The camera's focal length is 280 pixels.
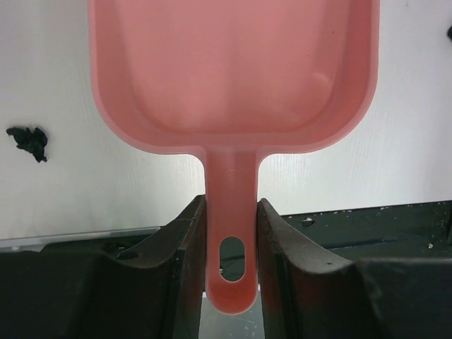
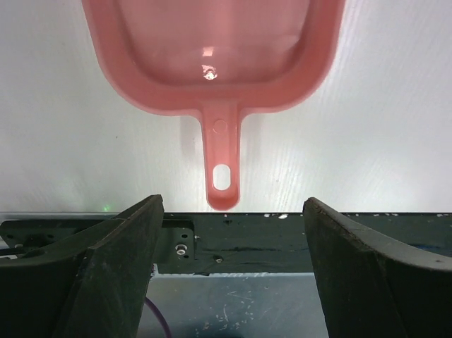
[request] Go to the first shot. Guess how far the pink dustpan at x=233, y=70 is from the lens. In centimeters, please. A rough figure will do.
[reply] Roughly 15 cm from the viewpoint.
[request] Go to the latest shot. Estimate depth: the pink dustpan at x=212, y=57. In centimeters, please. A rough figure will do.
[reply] 19 cm.
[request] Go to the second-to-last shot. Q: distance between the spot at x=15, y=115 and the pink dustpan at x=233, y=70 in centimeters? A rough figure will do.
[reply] Somewhere around 28 cm.
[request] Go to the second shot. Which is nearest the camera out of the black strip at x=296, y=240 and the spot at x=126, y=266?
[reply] It looks like the spot at x=126, y=266 is nearer.
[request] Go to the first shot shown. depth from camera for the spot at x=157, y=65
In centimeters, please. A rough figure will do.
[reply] Roughly 15 cm from the viewpoint.
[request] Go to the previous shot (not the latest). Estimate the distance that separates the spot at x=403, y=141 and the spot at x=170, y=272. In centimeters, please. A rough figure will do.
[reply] About 42 cm.
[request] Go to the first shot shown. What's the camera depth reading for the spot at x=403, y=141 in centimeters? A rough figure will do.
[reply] Somewhere near 39 cm.
